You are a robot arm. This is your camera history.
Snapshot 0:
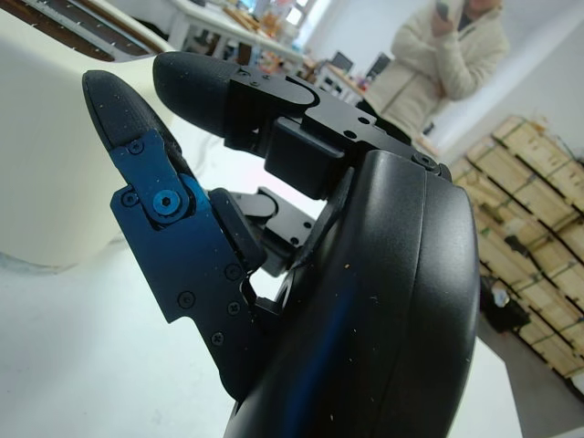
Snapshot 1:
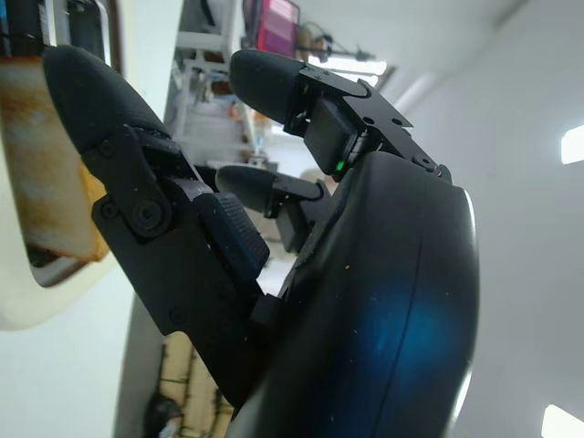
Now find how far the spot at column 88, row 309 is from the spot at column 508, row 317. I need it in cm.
The distance is about 267.3 centimeters.

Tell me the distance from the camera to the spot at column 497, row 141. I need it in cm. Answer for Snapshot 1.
About 234.1 centimeters.

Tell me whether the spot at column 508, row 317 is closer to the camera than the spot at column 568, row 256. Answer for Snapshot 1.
no

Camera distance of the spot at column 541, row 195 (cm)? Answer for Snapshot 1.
That's 194.4 centimeters.

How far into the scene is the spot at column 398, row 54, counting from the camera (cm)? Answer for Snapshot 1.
I'd estimate 299.3 centimeters.

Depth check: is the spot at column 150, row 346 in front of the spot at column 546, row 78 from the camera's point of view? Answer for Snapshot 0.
yes

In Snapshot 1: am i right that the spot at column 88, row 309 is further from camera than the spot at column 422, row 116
no

